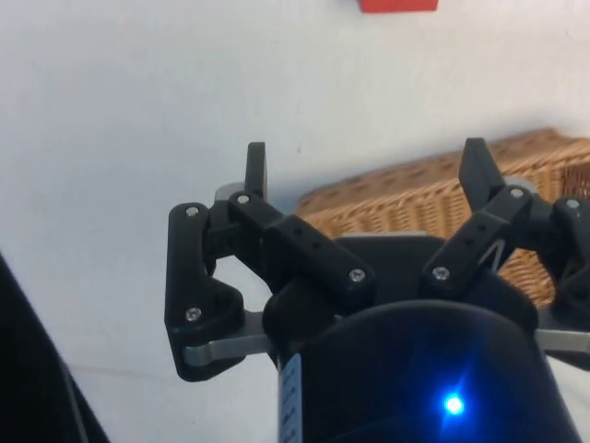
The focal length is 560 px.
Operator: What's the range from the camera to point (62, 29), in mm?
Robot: roughly 409 millimetres
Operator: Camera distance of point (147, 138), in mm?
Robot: roughly 473 millimetres
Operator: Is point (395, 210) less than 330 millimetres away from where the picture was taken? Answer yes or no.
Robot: no
